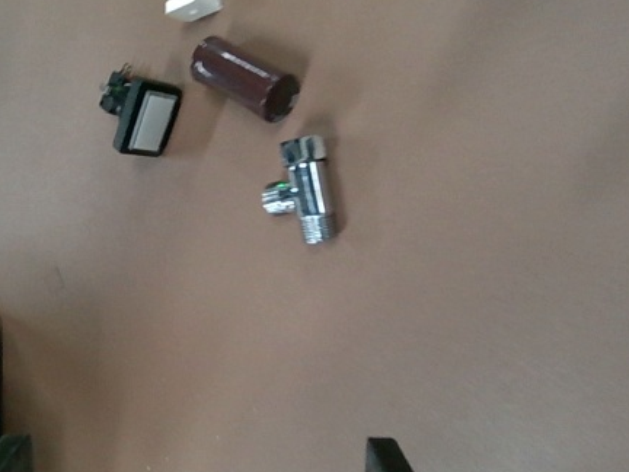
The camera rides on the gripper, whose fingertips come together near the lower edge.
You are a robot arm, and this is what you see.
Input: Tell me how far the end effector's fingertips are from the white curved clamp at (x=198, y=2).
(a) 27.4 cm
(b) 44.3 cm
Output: (a)
